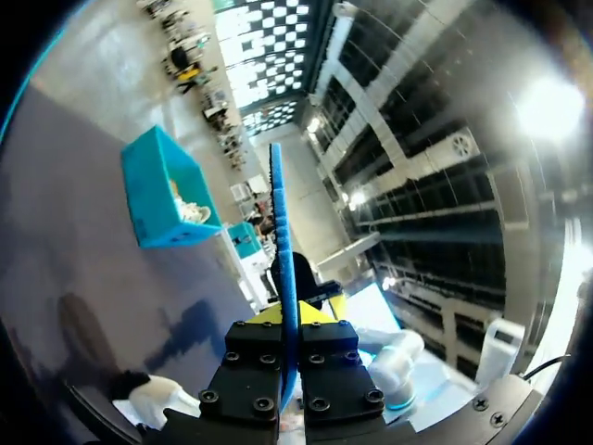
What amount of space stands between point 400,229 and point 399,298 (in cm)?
319.4

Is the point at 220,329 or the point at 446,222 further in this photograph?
the point at 446,222

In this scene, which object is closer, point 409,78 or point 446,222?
point 409,78

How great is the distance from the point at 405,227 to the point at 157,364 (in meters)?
7.233

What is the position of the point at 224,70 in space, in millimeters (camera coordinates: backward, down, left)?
(-4957, -5516, 2475)

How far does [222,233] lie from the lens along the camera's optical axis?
150.9 cm

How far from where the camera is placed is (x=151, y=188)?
37.1 centimetres

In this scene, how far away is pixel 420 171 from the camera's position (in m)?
4.559

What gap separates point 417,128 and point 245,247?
5.471m

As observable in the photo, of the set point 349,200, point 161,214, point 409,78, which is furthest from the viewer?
point 349,200

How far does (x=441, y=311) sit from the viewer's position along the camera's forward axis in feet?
16.252

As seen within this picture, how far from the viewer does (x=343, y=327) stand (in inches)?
2.78

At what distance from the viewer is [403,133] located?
4.735m

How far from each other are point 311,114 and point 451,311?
9.921 m

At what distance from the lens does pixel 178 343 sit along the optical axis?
330 mm

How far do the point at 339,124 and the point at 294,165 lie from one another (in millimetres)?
2759

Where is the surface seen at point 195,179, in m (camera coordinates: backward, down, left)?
(-0.725, -0.198, 0.410)

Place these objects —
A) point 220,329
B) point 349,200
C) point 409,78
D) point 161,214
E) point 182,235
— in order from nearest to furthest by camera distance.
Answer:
point 161,214
point 182,235
point 220,329
point 409,78
point 349,200

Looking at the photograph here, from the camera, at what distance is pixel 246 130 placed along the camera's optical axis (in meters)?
8.137

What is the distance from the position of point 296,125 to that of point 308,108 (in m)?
1.027

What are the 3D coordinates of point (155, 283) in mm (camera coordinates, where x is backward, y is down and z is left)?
(-367, 134, 333)

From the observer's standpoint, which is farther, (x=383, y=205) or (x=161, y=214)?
(x=383, y=205)

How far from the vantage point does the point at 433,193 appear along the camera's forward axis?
4.642 meters
